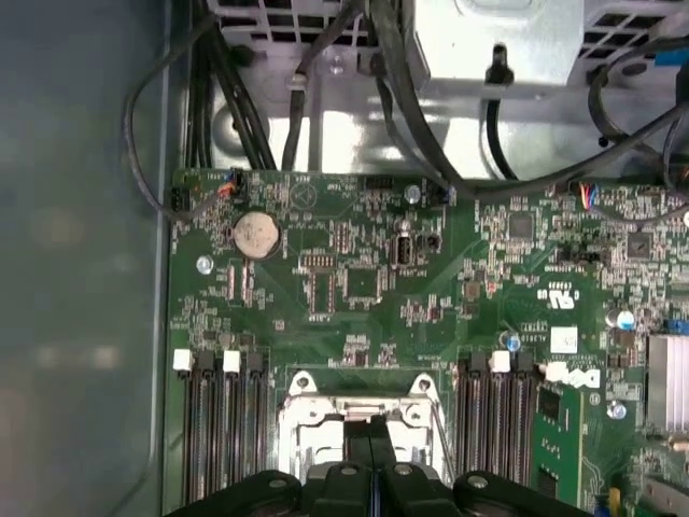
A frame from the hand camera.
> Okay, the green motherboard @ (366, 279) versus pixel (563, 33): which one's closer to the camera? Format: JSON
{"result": "pixel (563, 33)"}
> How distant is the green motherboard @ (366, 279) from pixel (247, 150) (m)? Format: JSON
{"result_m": 0.085}
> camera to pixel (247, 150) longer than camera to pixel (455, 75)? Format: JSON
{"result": true}
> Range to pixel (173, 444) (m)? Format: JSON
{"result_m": 0.191}
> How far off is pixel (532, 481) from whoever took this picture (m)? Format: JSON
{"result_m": 0.189}
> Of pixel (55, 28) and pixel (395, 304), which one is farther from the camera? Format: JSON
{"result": "pixel (395, 304)"}
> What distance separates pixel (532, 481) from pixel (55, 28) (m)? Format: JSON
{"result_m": 0.242}
